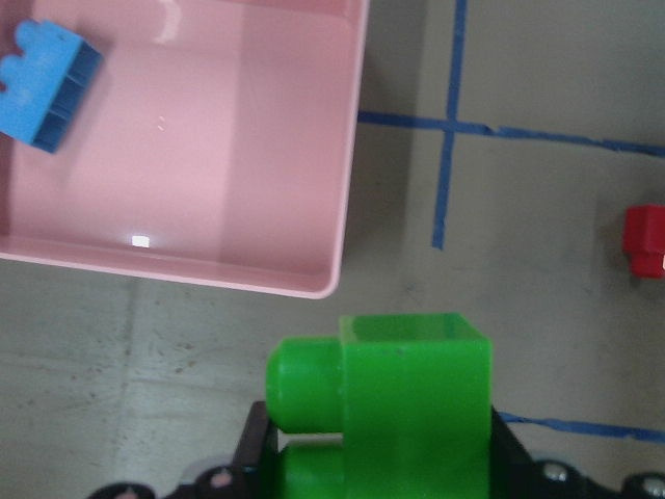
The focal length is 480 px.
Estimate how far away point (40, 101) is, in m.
0.375
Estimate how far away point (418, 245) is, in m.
0.410
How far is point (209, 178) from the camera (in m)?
0.407
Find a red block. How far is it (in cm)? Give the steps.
Pixel: (645, 220)
Endpoints: (644, 205), (644, 277)
Apparent size = 277 − 205 = 72 px
True size ≈ 5.8 cm
Distance from the camera = focal length × true size ÷ apparent size = 480 × 5.8 ÷ 72 = 38.7 cm
